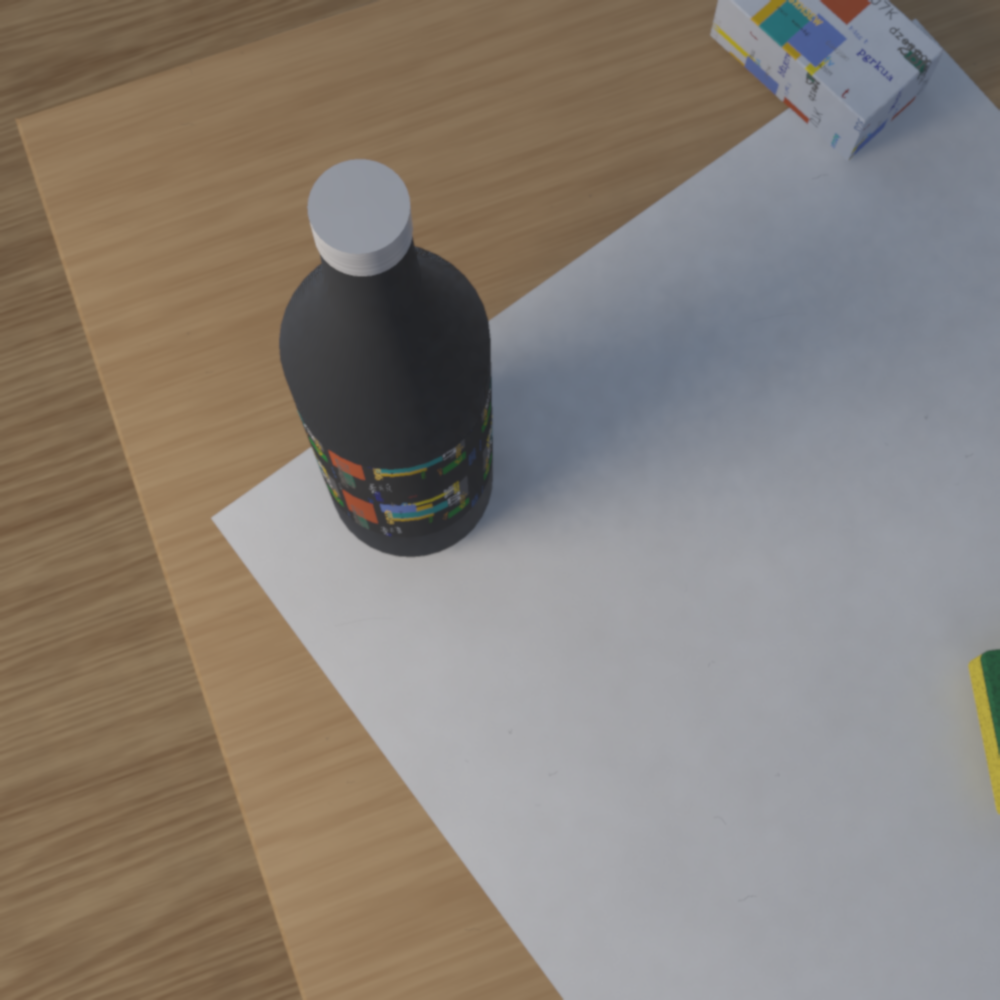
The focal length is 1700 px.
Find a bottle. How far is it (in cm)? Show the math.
Pixel: (390, 369)
Endpoints: (281, 361), (490, 355)
Size in the image = sqrt((490 - 281)^2 + (361 - 355)^2) = 209 px
Real size: about 7.4 cm
Distance from the camera = focal length * real size / size in the image = 1700 * 7.4 / 209 = 60.2 cm
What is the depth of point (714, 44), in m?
0.85
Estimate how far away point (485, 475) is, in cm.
73.0
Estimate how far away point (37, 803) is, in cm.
139.1
